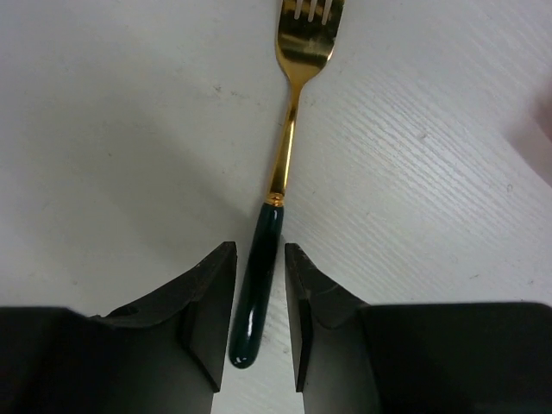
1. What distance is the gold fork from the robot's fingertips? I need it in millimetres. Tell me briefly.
That's about 95 mm.
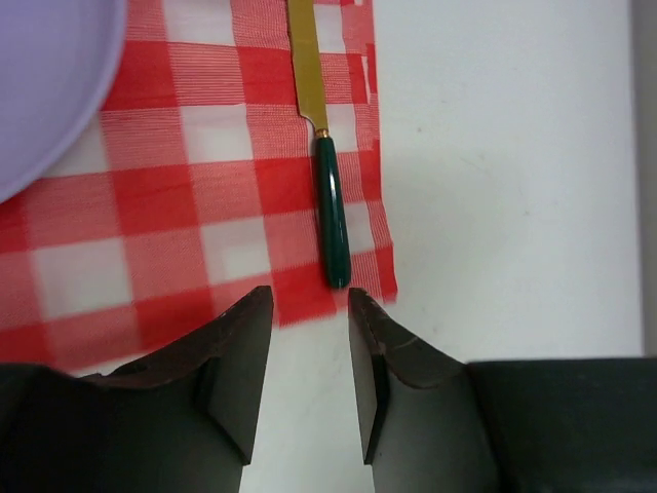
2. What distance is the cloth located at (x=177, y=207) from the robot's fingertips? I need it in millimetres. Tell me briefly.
That's about 79 mm.
